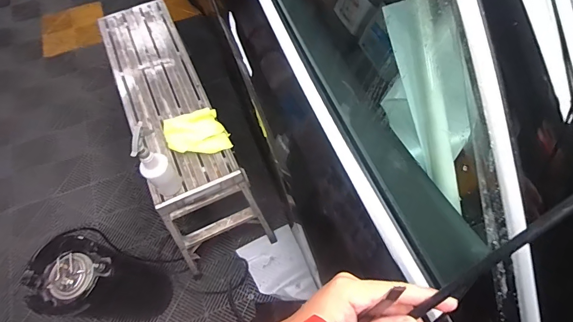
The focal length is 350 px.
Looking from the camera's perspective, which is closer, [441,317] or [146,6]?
[441,317]

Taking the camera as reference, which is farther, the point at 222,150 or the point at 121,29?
the point at 121,29

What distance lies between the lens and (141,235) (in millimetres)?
1701

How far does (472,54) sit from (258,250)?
1395 mm

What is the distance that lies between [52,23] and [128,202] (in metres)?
1.466

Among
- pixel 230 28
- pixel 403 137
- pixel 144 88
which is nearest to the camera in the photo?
pixel 230 28

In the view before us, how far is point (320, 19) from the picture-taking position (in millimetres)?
1119

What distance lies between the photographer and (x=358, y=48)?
1133 mm

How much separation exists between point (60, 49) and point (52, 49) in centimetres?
7.6

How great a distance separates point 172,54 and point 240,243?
2.960ft

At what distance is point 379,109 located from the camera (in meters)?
1.150

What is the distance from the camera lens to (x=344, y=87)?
1.184 meters

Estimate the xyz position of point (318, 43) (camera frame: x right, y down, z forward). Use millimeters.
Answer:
(106, -387, 1151)

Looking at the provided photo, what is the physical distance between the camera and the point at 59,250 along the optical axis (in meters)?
1.064

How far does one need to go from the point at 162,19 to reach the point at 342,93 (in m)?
0.922

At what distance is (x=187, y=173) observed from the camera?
4.128 feet

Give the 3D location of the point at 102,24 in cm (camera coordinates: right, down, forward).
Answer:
(-84.5, -62.6, 159.8)

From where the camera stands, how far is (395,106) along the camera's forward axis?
1.119 metres

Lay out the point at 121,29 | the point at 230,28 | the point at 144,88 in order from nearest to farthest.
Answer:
the point at 230,28
the point at 144,88
the point at 121,29

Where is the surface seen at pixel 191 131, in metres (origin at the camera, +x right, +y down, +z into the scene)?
(-0.346, -0.107, 1.283)

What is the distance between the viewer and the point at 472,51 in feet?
1.227

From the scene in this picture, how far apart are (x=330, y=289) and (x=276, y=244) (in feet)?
4.461

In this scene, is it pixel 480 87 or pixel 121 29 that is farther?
pixel 121 29
